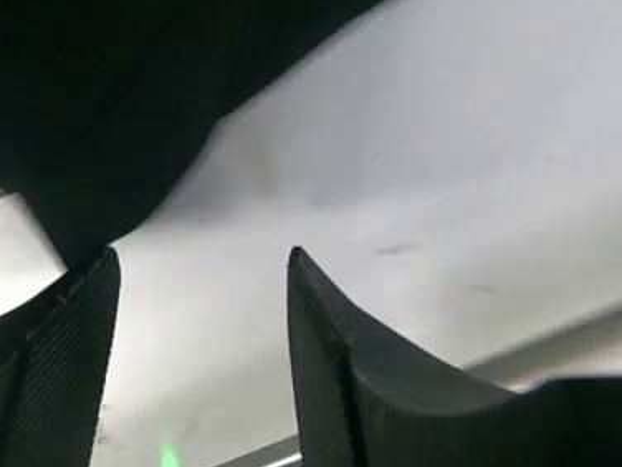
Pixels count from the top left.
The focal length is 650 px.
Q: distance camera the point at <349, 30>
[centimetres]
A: From the viewpoint of this photo, the point at <349, 30> is 12.8 centimetres away.
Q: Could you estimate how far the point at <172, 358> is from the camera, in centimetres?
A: Measured from the camera, the point at <172, 358> is 20.6 centimetres away.
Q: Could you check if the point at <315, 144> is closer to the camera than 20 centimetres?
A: yes
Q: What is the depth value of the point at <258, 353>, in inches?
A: Along the camera's viewing axis, the point at <258, 353> is 8.4 inches out.
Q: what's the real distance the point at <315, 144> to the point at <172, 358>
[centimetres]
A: The distance from the point at <315, 144> to the point at <172, 358> is 9.3 centimetres.
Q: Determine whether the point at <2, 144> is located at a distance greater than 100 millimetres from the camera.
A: yes
